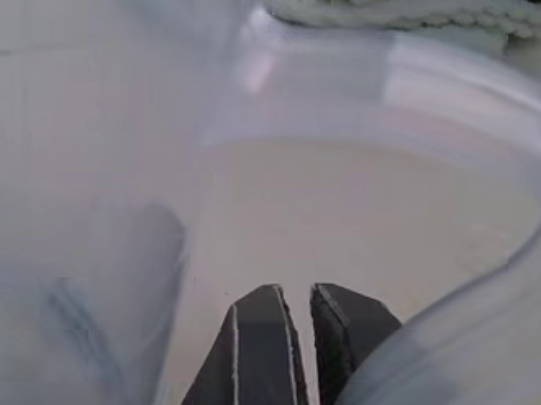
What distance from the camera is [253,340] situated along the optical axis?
0.239ft

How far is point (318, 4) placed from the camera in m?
0.22

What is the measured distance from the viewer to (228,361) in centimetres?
7.1

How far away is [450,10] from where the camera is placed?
0.23 metres

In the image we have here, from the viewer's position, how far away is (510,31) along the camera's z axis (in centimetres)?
25.3

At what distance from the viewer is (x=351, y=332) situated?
0.07m

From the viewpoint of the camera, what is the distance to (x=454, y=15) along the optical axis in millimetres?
234

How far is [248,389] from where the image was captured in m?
0.07

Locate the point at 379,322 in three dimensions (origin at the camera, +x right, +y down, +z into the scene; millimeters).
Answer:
(13, 14, 78)

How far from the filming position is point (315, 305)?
3.43 inches

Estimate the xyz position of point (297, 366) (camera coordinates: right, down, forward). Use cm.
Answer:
(0.3, 1.8, 7.0)
